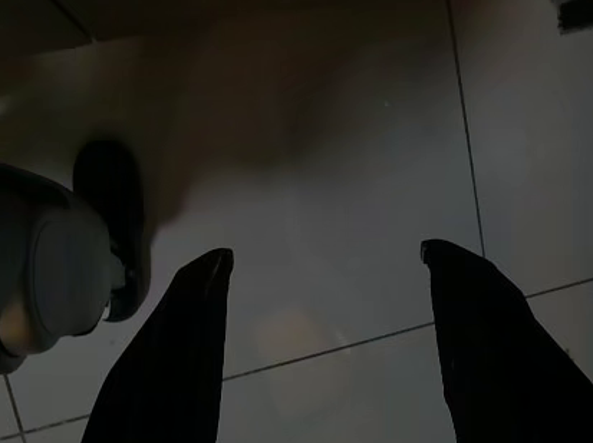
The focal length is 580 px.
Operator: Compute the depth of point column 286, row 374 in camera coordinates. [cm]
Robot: 65.8
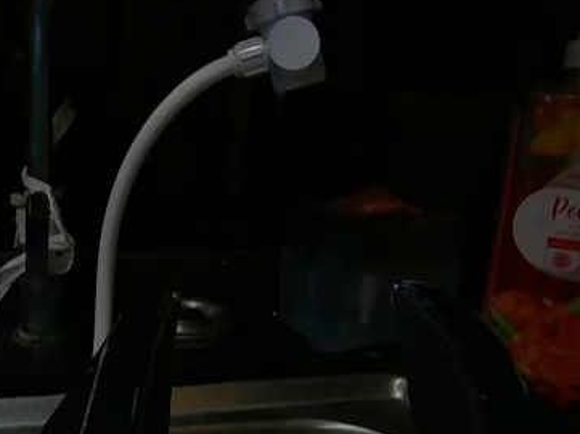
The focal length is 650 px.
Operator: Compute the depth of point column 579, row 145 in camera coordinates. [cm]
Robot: 43.3
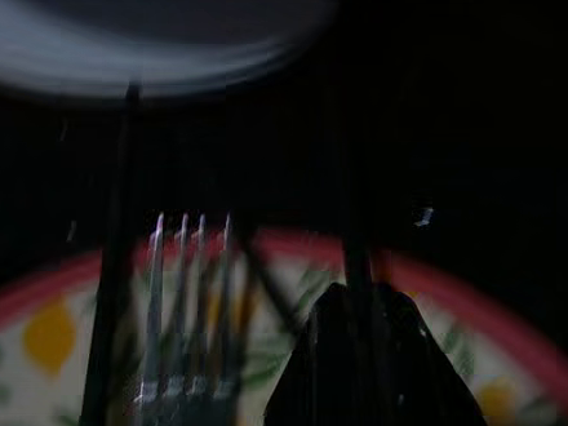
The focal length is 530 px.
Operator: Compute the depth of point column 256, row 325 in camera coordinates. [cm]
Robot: 13.5
